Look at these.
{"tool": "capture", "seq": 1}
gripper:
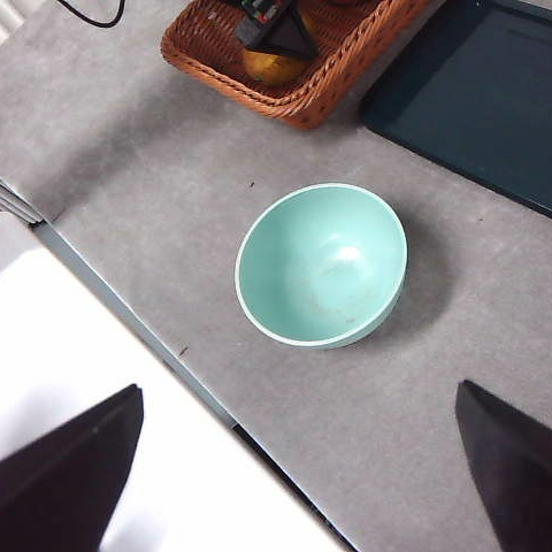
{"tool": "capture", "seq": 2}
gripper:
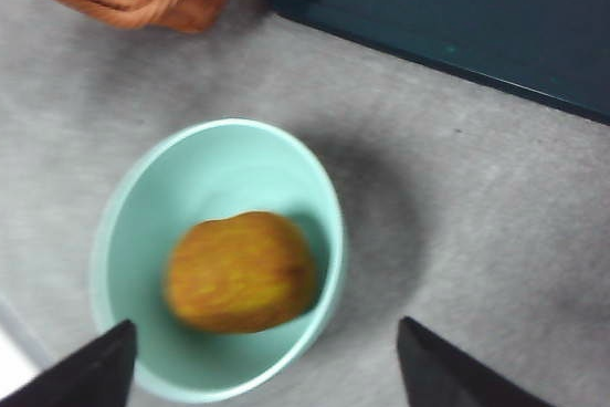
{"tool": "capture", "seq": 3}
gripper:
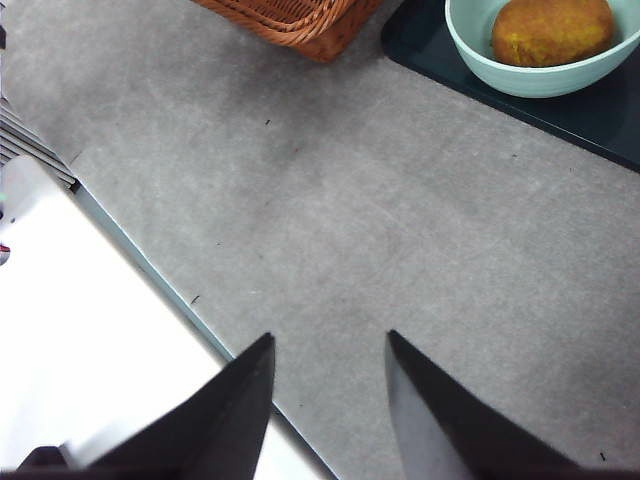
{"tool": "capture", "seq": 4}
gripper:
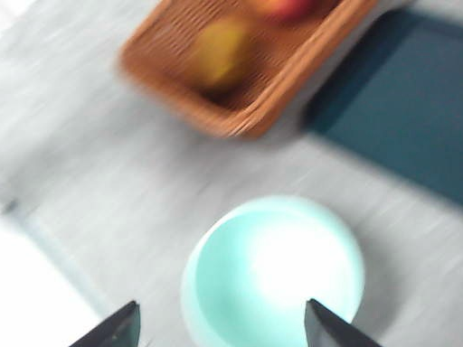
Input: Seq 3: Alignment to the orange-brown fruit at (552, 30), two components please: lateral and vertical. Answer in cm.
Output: 13.3 centimetres to the right and 9.0 centimetres up.
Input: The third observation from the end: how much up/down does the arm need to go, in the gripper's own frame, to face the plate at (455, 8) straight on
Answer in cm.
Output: 7.8 centimetres up in the wrist view.
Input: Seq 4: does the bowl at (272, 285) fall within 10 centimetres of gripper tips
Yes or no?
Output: no
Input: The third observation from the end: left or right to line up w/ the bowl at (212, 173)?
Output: Left, judging by the image.
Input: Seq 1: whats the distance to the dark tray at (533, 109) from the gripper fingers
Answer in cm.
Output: Approximately 36.3 centimetres.
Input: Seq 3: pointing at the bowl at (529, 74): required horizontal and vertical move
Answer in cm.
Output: The offset is 11.1 centimetres to the right and 6.6 centimetres up.
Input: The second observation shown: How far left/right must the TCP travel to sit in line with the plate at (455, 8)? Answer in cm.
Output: It's 9.4 centimetres to the right.
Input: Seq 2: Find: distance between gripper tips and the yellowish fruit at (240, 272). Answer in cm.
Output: Distance is 9.4 centimetres.
